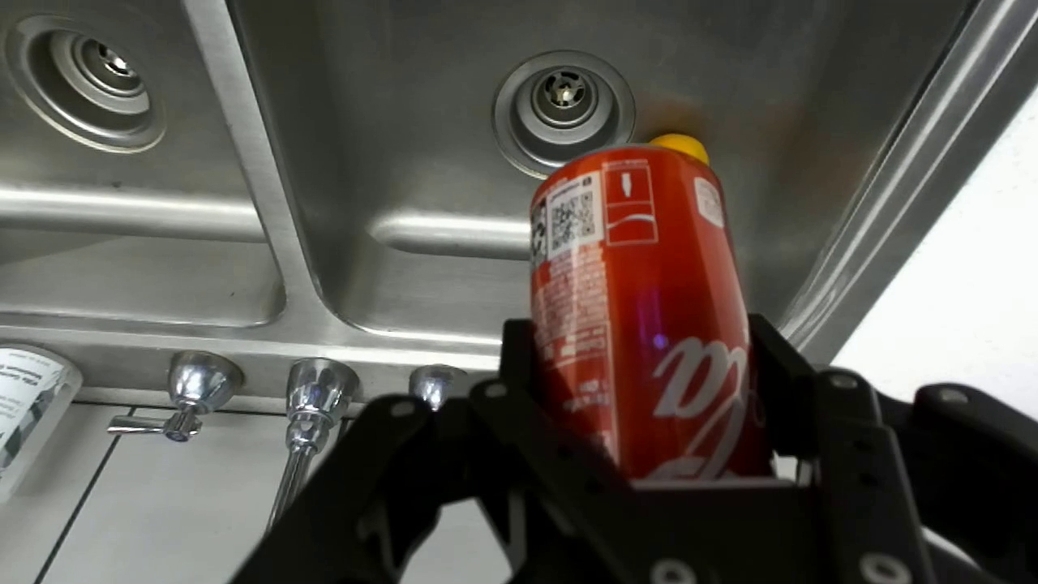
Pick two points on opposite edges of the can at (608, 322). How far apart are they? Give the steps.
True size ≈ 5.1 cm
Endpoints: (534, 335), (742, 301)
Apparent size = √((742 - 534)² + (335 - 301)²) = 211 px
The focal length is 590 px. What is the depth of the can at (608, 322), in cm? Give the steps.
Depth = focal length · true size / apparent size = 590 · 5.1 / 211 = 14.3 cm
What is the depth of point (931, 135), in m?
0.31
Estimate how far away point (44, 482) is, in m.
0.48
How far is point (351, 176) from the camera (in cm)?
48.2
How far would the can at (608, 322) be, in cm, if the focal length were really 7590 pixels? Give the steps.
Depth = focal length · true size / apparent size = 7590 · 5.1 / 211 = 183.5 cm
